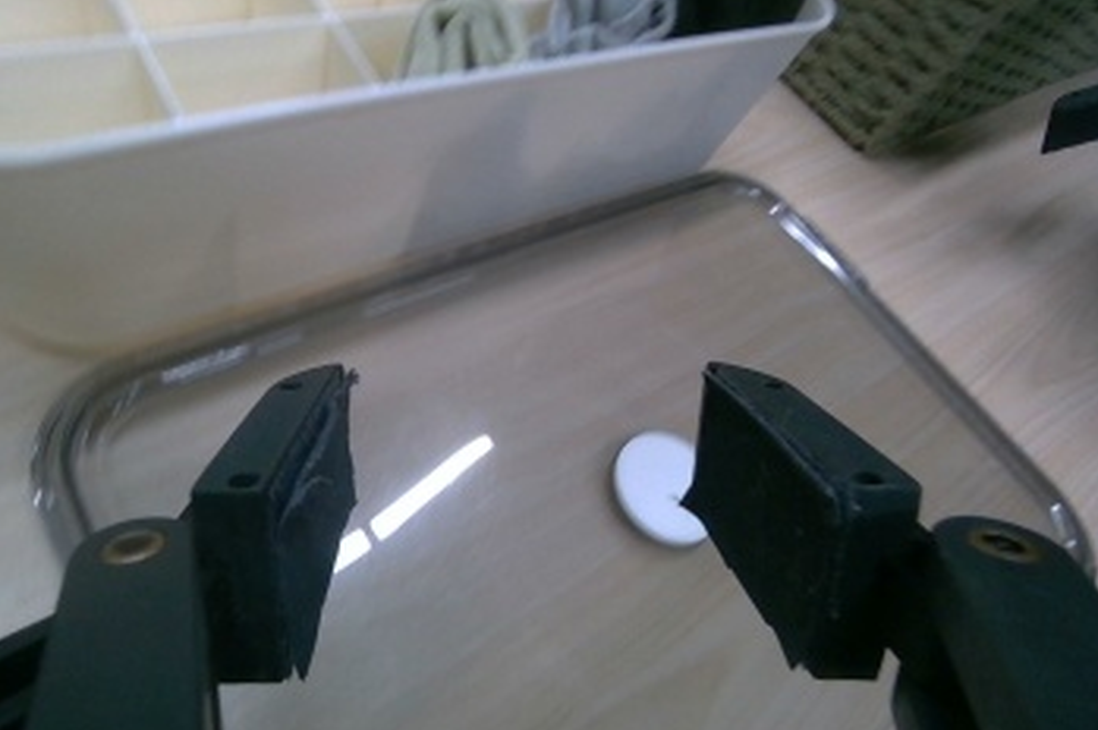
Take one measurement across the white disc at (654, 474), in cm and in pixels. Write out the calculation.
Physical span ≈ 3.5 cm
Edge pixels: (648, 431), (665, 547)
Span in the image = √((665 - 648)² + (547 - 431)²) = 117 px
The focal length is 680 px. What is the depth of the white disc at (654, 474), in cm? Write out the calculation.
Depth = focal length · physical span / span in the image = 680 · 3.5 / 117 = 20.3 cm
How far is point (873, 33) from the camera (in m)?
0.32
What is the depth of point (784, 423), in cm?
8.3
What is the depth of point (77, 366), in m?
0.18
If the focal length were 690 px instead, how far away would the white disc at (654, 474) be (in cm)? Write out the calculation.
Depth = focal length · physical span / span in the image = 690 · 3.5 / 117 = 20.6 cm
